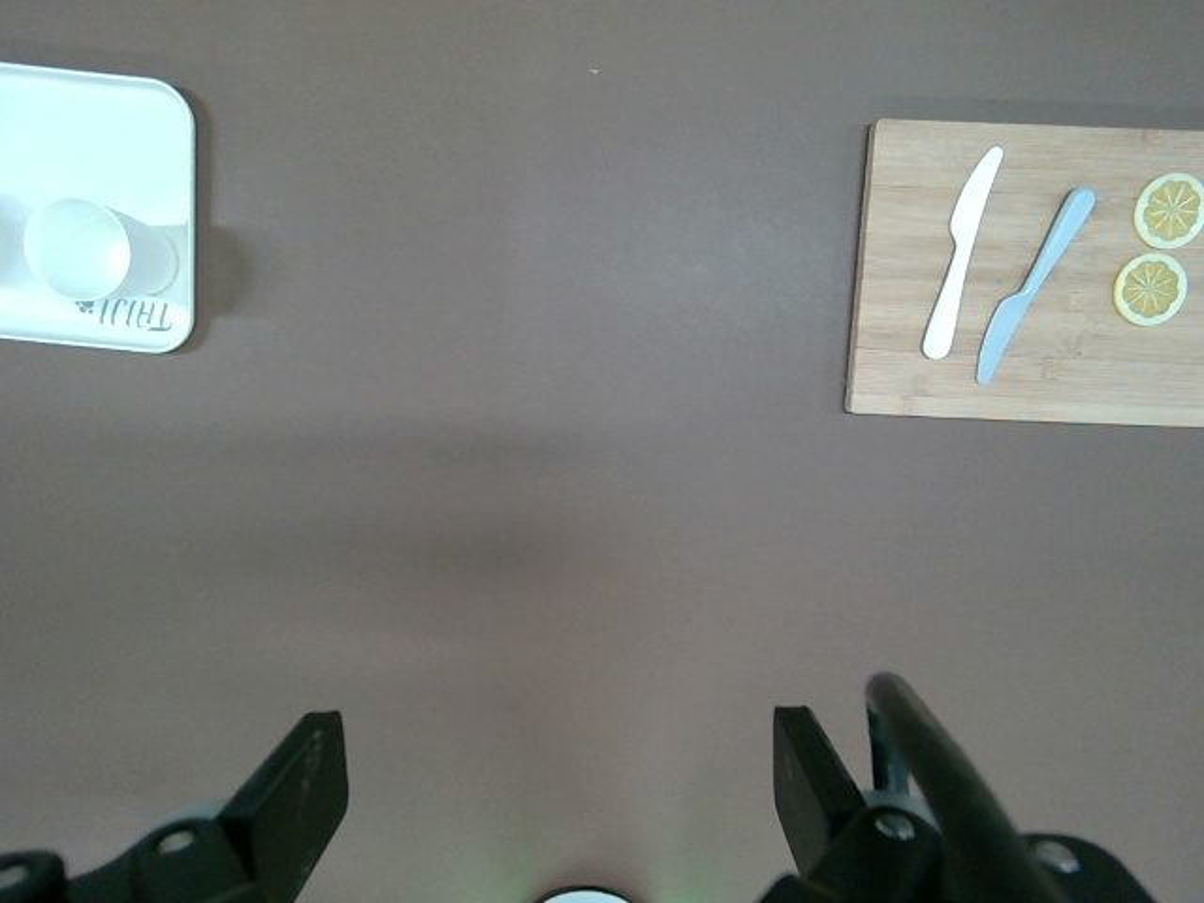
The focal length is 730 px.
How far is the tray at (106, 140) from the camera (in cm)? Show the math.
Physical size ~ 22.2 cm
Edges: (97, 74), (97, 347)
Size in the image = 347 - 74 = 273 px
Distance from the camera = focal length * physical size / size in the image = 730 * 22.2 / 273 = 59.4 cm
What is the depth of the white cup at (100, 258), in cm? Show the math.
Physical size ~ 7.1 cm
Edges: (100, 205), (100, 298)
Size in the image = 298 - 205 = 93 px
Distance from the camera = focal length * physical size / size in the image = 730 * 7.1 / 93 = 55.7 cm
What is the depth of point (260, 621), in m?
0.667
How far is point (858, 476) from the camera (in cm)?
64.1
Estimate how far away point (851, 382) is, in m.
0.616
